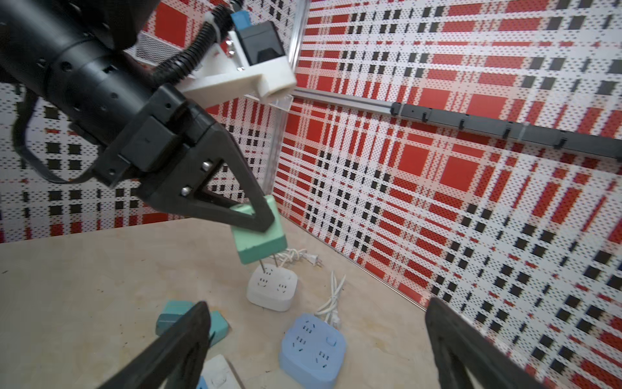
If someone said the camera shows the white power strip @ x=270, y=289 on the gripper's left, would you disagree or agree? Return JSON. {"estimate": "agree"}
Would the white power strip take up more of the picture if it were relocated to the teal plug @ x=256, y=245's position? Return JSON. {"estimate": "yes"}
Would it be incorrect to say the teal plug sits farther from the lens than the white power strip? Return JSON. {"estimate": "yes"}
